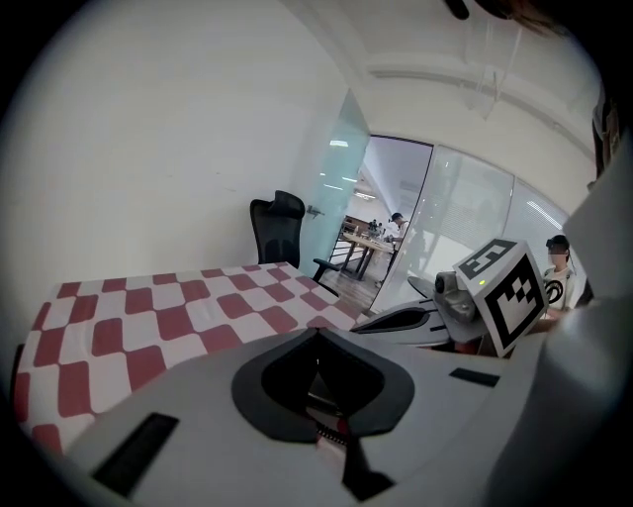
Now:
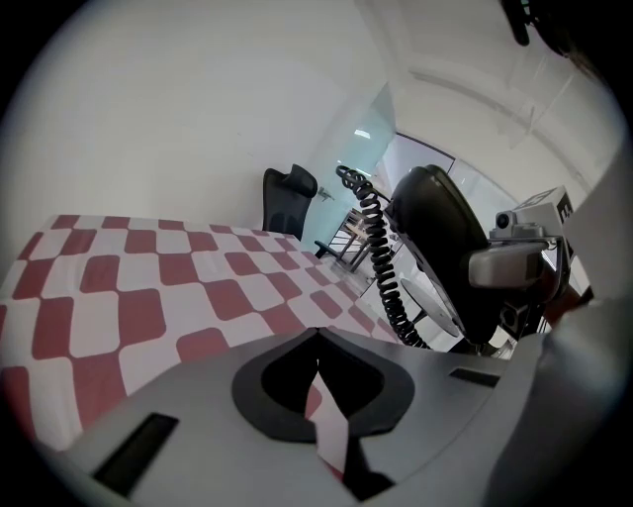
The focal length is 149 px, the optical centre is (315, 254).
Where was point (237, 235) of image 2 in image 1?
[229, 275]
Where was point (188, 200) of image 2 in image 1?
[182, 245]
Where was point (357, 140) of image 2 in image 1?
[334, 151]
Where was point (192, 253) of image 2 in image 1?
[186, 305]
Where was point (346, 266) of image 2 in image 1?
[352, 275]
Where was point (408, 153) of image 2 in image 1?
[388, 152]
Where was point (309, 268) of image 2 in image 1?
[304, 295]
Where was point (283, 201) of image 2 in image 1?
[274, 228]
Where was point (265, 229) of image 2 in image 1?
[260, 258]
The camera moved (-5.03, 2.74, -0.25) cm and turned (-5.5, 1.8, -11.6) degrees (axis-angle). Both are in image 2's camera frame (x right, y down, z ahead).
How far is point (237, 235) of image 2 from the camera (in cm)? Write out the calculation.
In image 1: (229, 275)
Lens distortion: too large to triangulate
Estimated depth ≈ 41.8 cm
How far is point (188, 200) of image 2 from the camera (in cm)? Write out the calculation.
In image 1: (182, 245)
Lens distortion: too large to triangulate
Estimated depth ≈ 68.2 cm
